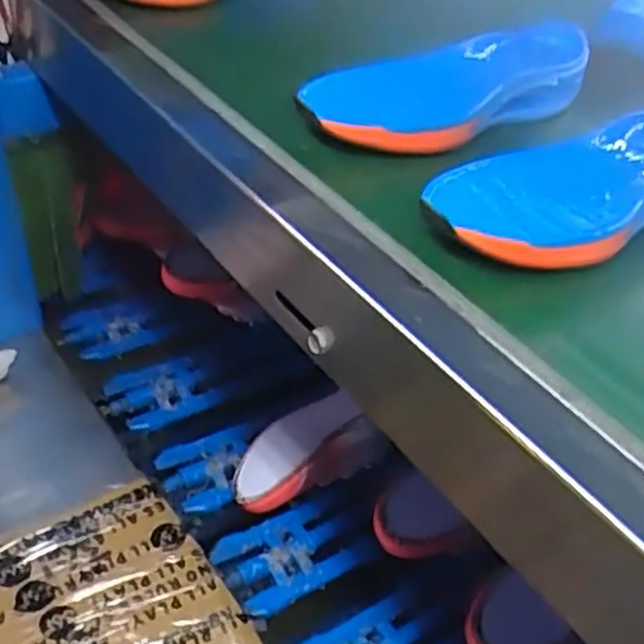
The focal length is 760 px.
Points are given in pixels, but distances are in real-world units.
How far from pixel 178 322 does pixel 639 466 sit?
0.758m

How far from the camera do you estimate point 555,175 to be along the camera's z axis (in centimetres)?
50.3

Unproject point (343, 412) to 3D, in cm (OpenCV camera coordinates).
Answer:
(2.3, 10.0, 82.3)

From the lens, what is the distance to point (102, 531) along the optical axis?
716mm

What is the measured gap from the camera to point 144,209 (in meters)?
0.952

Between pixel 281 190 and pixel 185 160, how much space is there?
0.292 feet

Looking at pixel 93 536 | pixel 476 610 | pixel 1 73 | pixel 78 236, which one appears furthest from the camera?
pixel 78 236

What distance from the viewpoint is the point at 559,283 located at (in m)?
0.470

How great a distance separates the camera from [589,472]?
0.345 m

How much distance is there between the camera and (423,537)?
66.2 centimetres

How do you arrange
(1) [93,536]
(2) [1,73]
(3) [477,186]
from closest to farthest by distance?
(3) [477,186] < (1) [93,536] < (2) [1,73]

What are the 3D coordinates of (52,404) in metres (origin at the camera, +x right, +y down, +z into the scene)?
(-0.313, 0.097, 0.869)

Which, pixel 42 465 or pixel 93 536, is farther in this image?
pixel 42 465

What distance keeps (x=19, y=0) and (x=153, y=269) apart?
1.154 feet

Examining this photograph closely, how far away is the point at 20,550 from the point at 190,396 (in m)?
0.276

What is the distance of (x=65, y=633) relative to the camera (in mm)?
631

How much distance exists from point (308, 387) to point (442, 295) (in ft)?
1.602

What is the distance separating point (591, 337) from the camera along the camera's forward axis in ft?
1.425

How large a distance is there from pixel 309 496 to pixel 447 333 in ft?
1.446

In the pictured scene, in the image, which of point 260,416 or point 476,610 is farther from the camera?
point 260,416

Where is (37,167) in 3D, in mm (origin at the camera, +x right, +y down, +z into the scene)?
(-312, -164, 857)

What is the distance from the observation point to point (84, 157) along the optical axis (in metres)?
0.935

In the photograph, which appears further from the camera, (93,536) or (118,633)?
(93,536)
